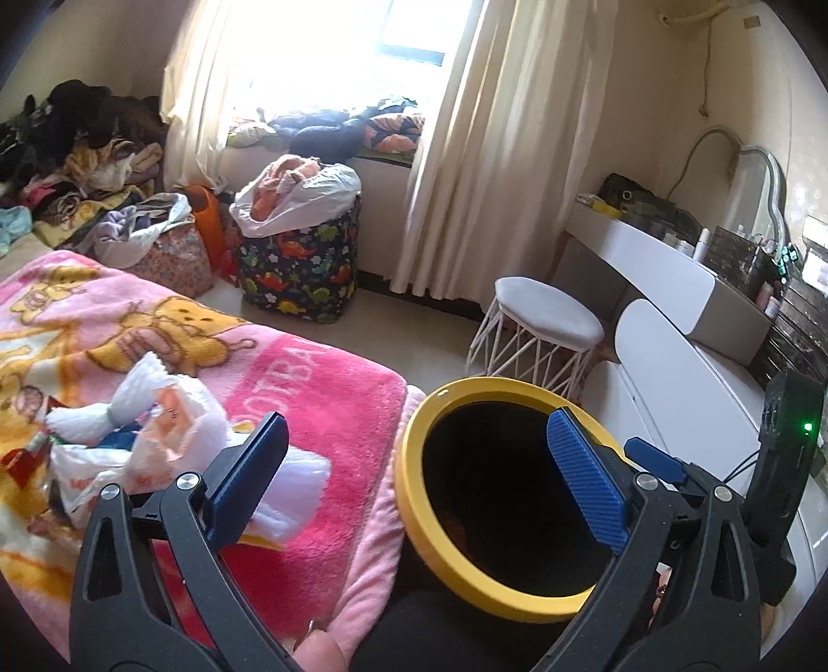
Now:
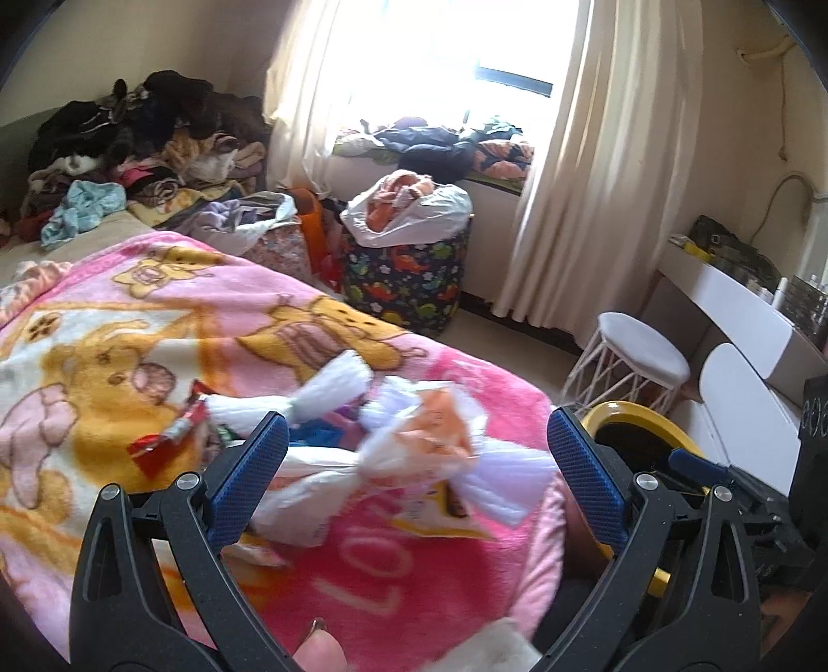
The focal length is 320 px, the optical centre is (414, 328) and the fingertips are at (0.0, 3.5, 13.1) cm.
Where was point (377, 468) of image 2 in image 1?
[136, 468]
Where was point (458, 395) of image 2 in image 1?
[187, 392]
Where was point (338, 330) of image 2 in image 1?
[170, 331]
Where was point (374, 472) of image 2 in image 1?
[135, 472]
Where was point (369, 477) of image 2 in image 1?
[135, 476]
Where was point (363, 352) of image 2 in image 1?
[190, 351]
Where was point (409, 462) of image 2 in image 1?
[150, 462]
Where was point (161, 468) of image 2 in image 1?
[28, 478]
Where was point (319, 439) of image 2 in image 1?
[125, 441]
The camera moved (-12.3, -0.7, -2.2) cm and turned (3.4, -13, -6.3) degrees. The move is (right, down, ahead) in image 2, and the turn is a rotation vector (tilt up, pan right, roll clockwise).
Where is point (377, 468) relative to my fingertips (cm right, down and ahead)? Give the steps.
Same point in image 1: (136, 468)
Lens distortion: too large to triangulate
Estimated depth ≈ 17.3 cm
Right of the camera ≈ -2.1 cm
Down from the camera ≈ 8.2 cm
Offset = (right, down, depth) − fingertips = (-2.1, 8.2, 17.3) − (0.0, 3.5, 13.1) = (-2.1, 4.7, 4.2) cm
Would closing now pinch that exact spot? no
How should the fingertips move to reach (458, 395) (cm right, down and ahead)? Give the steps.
Same point in image 1: (187, 392)
Lens distortion: too large to triangulate
Estimated depth ≈ 18.6 cm
Right of the camera = (x − centre x) × depth ÷ focal length = (458 − 414) × 18.6 ÷ 320 = 2.6 cm
Down from the camera = (y − centre y) × depth ÷ focal length = (395 − 328) × 18.6 ÷ 320 = 3.9 cm
Offset = (right, down, depth) − fingertips = (2.6, 3.9, 18.6) − (0.0, 3.5, 13.1) = (2.6, 0.4, 5.5) cm
Would closing now pinch that exact spot? no
